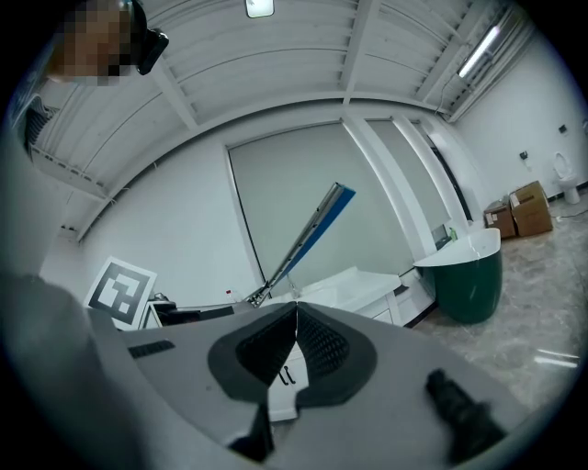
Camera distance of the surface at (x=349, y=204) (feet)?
4.5 ft
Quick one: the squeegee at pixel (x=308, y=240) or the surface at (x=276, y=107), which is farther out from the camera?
The surface at (x=276, y=107)
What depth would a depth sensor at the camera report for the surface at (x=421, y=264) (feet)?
2.9 ft
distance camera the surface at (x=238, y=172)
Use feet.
4.6 ft
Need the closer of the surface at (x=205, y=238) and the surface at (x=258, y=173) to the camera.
The surface at (x=205, y=238)
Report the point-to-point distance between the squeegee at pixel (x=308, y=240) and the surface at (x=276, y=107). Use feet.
6.8 ft
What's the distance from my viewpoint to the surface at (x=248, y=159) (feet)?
4.7 ft
